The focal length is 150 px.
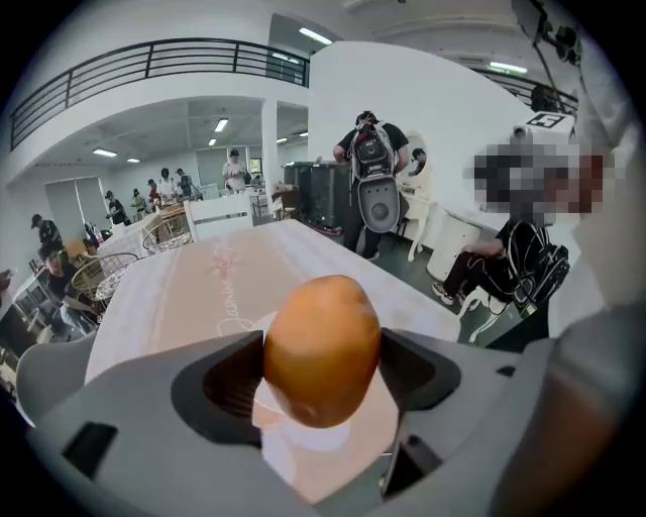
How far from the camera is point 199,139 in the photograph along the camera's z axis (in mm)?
3422

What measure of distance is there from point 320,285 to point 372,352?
4.4 centimetres

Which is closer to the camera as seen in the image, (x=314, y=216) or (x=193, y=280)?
(x=193, y=280)

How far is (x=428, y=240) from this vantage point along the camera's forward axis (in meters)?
1.825

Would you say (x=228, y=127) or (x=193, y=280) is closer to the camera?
(x=193, y=280)

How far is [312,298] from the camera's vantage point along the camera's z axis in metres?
0.075

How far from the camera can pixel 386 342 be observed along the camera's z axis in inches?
2.81

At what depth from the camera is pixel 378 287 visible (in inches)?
12.66

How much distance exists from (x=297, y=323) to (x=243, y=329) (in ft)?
0.697

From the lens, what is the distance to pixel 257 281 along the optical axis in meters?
0.326

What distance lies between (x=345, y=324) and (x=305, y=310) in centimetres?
2.0

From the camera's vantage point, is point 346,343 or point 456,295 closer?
point 346,343

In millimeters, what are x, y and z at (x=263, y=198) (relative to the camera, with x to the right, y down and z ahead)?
(-1441, -1472, 3497)

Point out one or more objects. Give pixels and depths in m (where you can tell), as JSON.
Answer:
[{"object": "plate", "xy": [302, 435]}, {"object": "orange", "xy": [320, 348], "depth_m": 0.060}]

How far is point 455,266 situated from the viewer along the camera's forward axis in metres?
1.084

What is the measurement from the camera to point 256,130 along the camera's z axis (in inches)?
144.83

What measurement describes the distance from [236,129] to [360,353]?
18.883 ft

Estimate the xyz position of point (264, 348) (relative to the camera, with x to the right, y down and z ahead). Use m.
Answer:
(-0.031, 0.049, 0.071)
